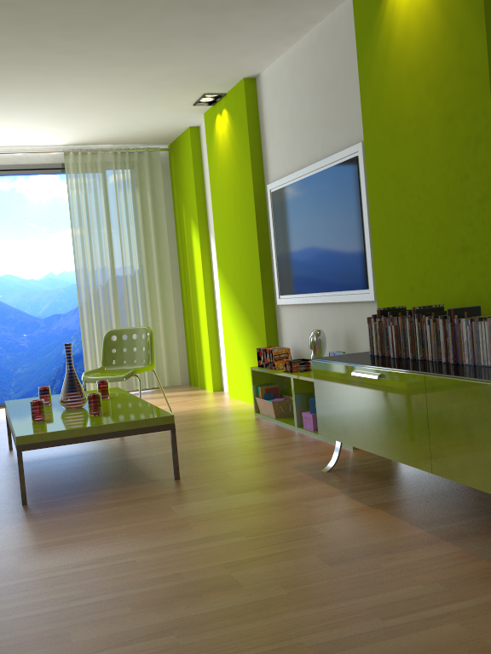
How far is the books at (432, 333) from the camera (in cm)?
345.0
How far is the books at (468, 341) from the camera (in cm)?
315.7
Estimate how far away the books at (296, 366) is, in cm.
528.3
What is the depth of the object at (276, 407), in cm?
570.2
